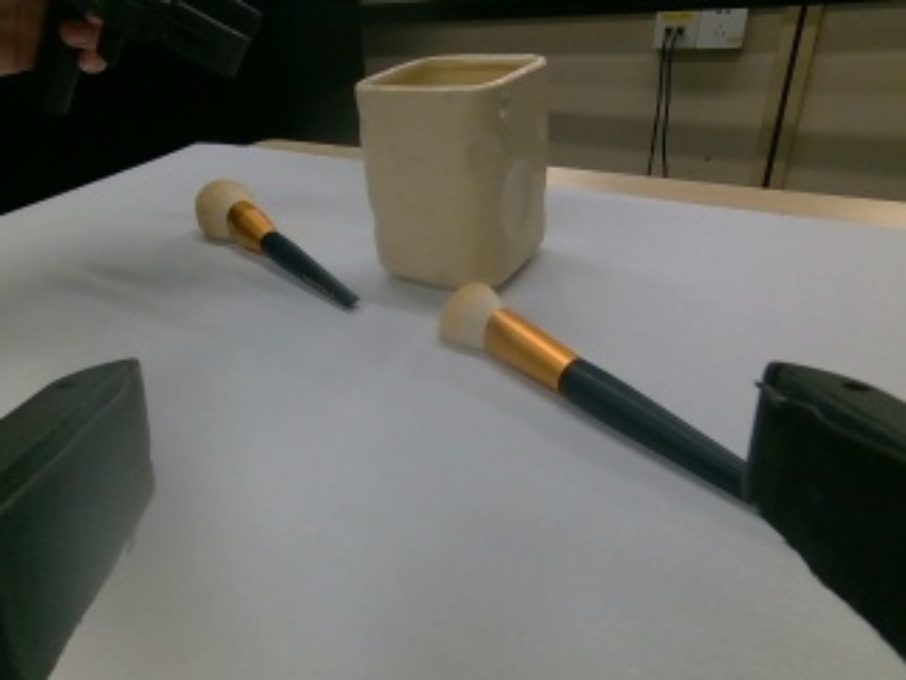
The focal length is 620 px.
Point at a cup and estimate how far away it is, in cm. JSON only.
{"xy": [454, 106], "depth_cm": 27.8}
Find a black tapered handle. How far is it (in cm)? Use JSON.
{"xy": [593, 389], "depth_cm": 23.7}
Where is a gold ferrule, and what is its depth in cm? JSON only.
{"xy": [516, 344], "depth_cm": 26.6}
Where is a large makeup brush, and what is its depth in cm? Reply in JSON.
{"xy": [233, 219], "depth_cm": 42.0}
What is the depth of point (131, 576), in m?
0.205
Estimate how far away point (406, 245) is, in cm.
33.5
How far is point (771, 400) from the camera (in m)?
0.080
